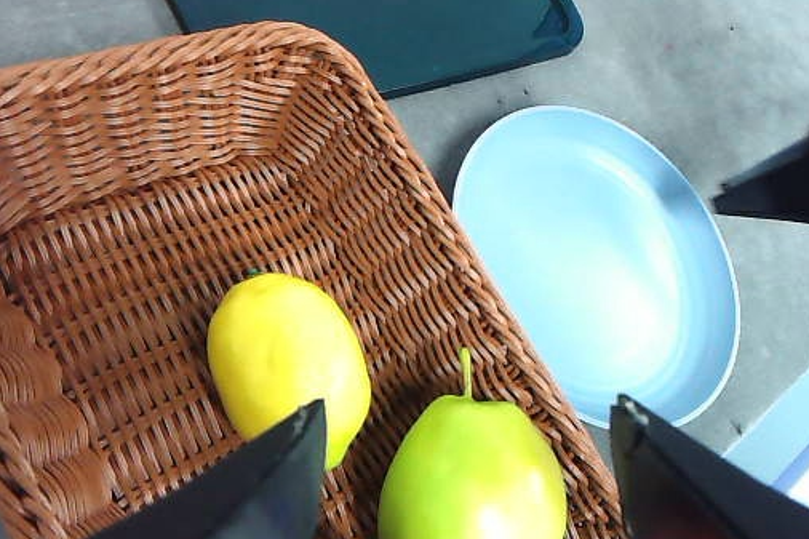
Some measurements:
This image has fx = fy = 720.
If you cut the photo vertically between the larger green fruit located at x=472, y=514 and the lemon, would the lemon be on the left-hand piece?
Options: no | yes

yes

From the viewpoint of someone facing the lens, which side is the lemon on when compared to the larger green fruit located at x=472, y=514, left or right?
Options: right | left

right

